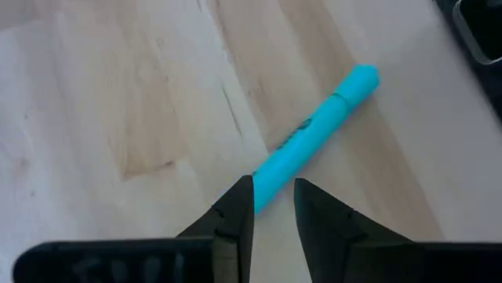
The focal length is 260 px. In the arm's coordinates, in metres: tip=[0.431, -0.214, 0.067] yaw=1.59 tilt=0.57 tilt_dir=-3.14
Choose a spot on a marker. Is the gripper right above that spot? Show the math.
Marker: pixel (303, 141)
Going straight down, the gripper lands at: (272, 190)
Gap right in the image ≈ 0.016 m
Gap up in the image ≈ 0.026 m
Image right, in the arm's axes = (cos(yaw), sin(yaw)) = (cos(1.59), sin(1.59)) = (-0.019, 1.000)
Image up, in the arm's axes = (-sin(yaw), cos(yaw)) = (-1.000, -0.019)
Move = gap right × image right + gap up × image up = 0.016 × (-0.019, 1.000) + 0.026 × (-1.000, -0.019) = (-0.026, 0.016) m
Goal = tip + move = (0.431, -0.214) + (-0.026, 0.016) = (0.405, -0.198) m
Length of the move = √((-0.026)² + 0.016²) = 0.031 m
Lined up (within 0.02 m)? 0.031 ≥ 0.02, so no
